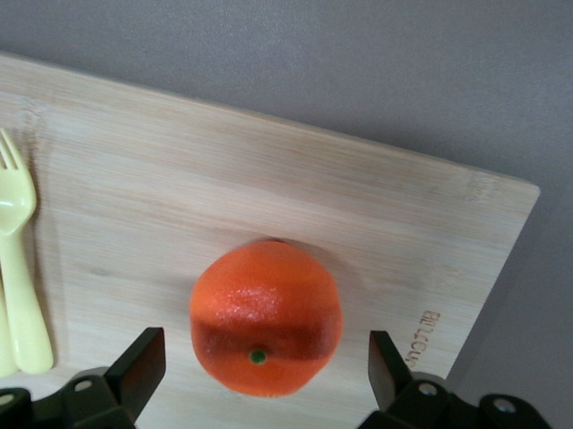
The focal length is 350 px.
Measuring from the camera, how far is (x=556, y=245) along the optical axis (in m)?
0.201

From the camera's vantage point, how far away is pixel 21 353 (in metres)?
0.217

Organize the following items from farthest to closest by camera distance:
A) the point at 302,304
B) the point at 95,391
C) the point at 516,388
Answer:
the point at 516,388 → the point at 302,304 → the point at 95,391

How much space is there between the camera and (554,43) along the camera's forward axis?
16.6 cm

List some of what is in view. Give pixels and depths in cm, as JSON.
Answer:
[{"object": "pale yellow fork", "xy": [20, 268], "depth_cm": 19.7}, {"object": "board", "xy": [269, 170], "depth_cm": 17.9}, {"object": "orange", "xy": [266, 316], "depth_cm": 14.9}]

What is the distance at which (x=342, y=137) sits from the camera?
0.175 metres

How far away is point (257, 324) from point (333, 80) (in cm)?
12.3

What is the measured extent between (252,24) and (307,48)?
1.13 inches

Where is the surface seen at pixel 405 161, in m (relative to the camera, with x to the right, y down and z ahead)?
(0.058, -0.029, 0.175)

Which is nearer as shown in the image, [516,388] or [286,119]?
[286,119]

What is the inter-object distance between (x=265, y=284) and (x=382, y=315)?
0.296 feet

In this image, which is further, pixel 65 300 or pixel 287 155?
pixel 65 300

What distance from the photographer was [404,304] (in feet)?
0.665

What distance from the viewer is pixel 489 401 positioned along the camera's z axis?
0.328ft

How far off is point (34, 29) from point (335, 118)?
156 mm

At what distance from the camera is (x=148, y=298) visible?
208 millimetres

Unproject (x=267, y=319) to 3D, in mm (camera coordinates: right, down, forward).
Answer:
(-9, 44, 149)

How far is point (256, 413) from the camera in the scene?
0.236 metres
